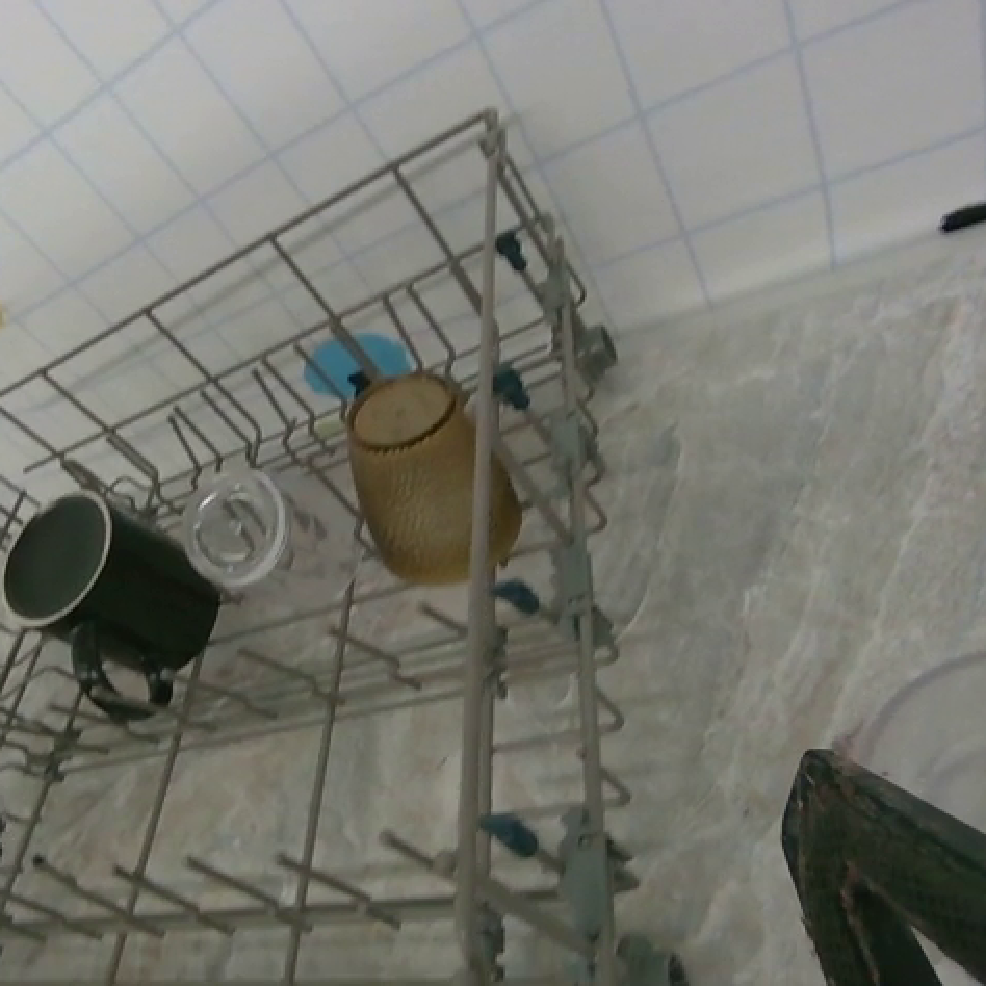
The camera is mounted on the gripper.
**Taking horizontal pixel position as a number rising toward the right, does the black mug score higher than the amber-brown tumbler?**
no

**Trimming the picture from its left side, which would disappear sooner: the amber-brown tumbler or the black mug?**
the black mug

